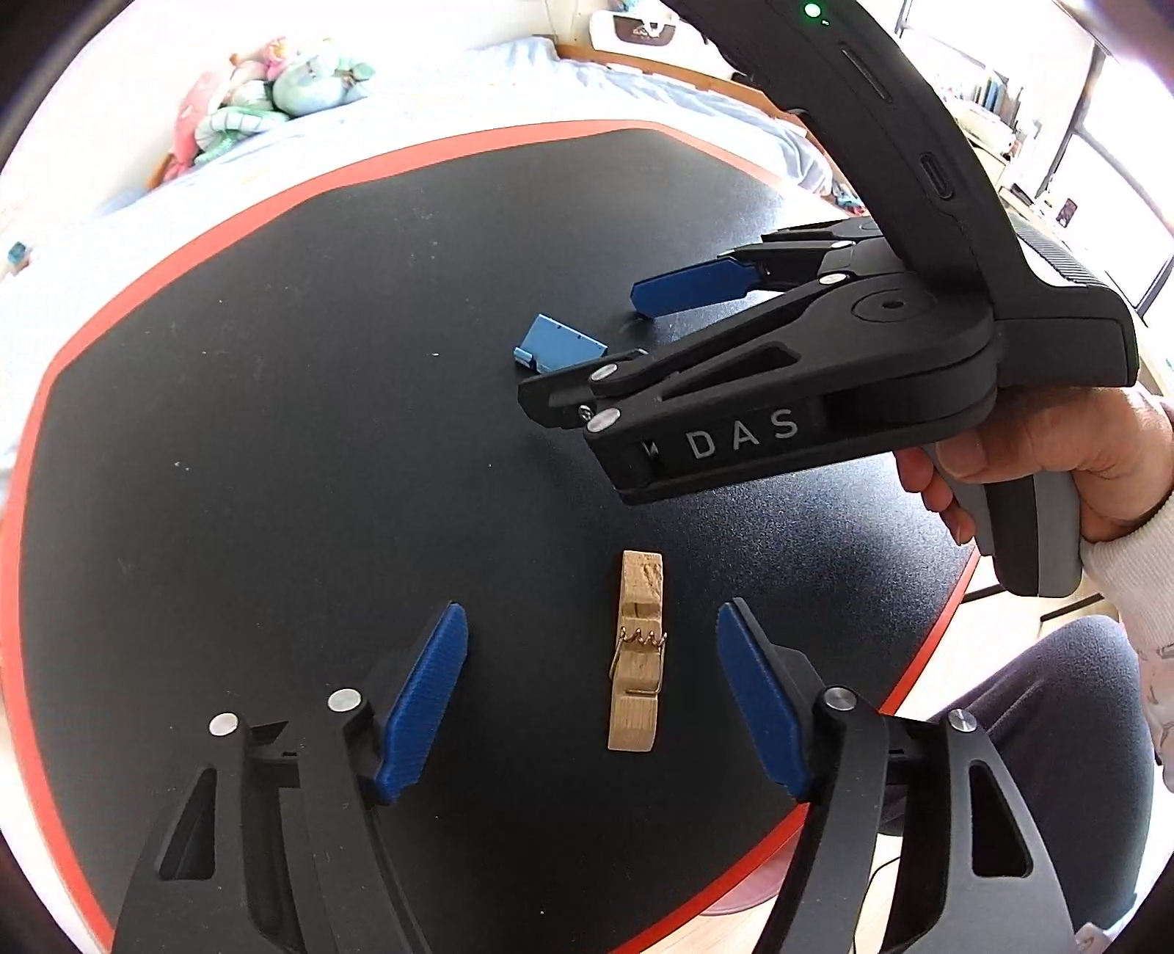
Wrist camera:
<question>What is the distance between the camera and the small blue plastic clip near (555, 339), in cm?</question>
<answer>16.3 cm</answer>
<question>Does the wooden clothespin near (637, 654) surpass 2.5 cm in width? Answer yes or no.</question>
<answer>no</answer>
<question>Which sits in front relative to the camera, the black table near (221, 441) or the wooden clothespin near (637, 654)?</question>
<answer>the wooden clothespin</answer>
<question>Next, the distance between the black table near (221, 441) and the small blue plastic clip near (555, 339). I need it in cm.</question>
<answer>14.9 cm</answer>
